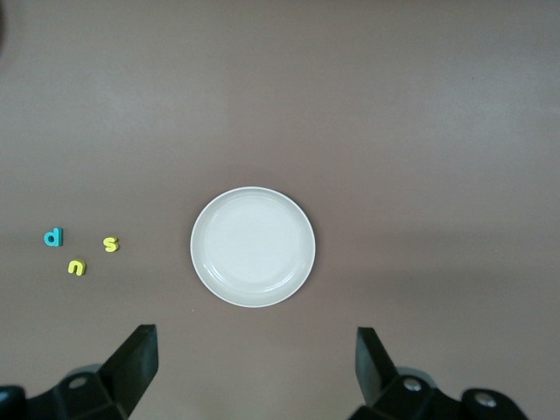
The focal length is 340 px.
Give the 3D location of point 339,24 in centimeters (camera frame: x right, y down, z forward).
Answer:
(8.5, -28.0, 50.5)

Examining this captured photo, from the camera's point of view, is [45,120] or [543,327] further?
[543,327]

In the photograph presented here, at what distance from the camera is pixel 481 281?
1.857 ft

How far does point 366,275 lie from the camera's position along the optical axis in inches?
22.33

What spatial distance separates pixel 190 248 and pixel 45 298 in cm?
27.5

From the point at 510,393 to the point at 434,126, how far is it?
492 millimetres

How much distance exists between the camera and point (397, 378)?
110 mm

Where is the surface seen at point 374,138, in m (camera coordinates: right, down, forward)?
(0.146, -0.114, 0.531)

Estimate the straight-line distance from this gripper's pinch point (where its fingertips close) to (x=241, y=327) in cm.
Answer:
45.0

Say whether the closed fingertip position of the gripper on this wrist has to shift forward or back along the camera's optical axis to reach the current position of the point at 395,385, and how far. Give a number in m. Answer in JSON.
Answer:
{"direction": "back", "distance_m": 0.059}

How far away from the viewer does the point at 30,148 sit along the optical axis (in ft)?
1.779

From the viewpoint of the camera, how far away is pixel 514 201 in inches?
21.40

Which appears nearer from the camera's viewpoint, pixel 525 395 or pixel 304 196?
pixel 304 196

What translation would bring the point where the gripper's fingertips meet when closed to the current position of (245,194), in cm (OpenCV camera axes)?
(-4.7, -8.6, 37.2)

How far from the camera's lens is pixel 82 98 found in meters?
0.528

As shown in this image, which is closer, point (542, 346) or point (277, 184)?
point (277, 184)

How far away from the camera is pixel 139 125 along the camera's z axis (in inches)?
21.01

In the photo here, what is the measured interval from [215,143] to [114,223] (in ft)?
0.712

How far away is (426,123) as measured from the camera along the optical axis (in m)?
0.526

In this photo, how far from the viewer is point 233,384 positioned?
605 millimetres

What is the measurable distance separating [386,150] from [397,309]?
27.0 cm

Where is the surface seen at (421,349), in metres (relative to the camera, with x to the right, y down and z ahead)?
(0.243, 0.242, 0.587)

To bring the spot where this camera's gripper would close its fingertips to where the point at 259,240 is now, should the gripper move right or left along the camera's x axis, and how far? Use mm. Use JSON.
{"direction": "left", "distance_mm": 26}

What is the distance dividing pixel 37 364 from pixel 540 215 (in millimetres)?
906

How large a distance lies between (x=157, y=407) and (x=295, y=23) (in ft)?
2.291
